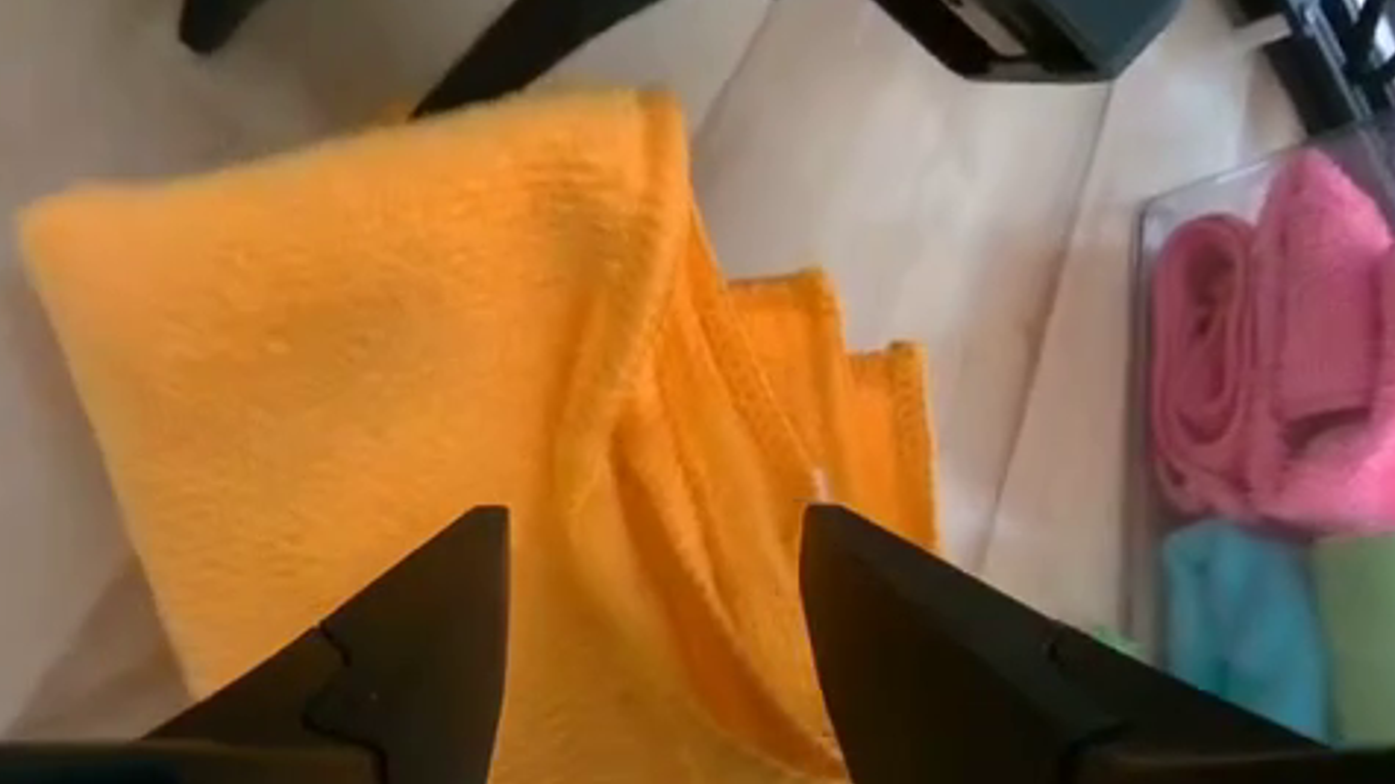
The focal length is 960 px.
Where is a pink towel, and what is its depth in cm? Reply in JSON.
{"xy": [1334, 406], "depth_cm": 26.5}
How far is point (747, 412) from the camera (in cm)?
15.1
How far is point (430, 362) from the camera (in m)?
0.128
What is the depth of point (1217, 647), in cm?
28.5
